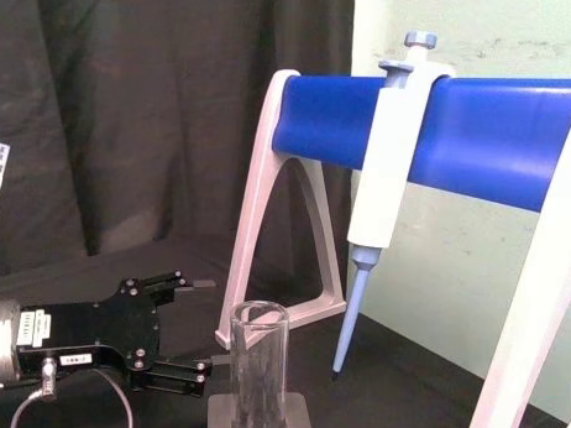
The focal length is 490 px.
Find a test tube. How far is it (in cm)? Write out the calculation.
Position in the image: (262, 412)
Edges: (235, 405), (285, 404)
Size in the image = √((285 − 235)² + (405 − 404)²) = 50 px
Physical size ≈ 1.5 cm
Depth = focal length × physical size / size in the image = 490 × 1.5 / 50 = 14.7 cm
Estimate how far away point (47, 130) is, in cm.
68.0
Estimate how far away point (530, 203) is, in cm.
26.1
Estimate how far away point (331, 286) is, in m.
0.576
